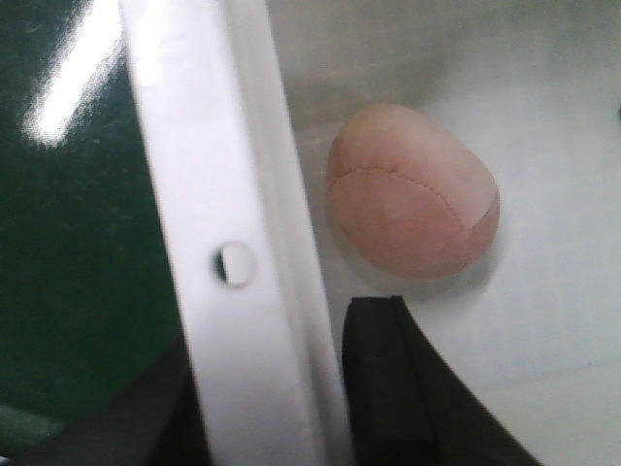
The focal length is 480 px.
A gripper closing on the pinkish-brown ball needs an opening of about 3.4 inches.
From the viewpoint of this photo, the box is 2.7 inches away.
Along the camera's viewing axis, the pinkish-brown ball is 8.1 inches out.
